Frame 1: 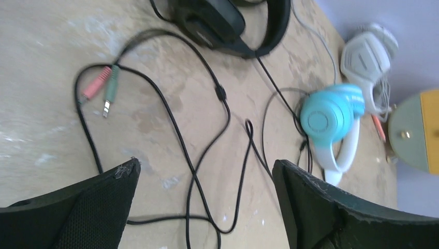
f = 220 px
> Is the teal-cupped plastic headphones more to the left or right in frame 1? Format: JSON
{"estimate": "right"}
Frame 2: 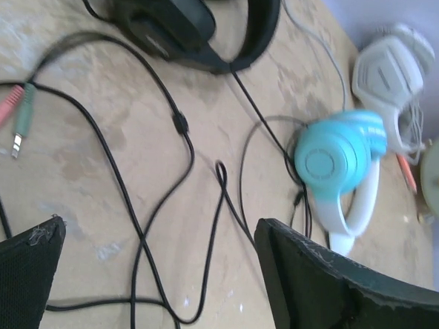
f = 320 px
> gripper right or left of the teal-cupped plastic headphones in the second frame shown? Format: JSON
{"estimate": "left"}
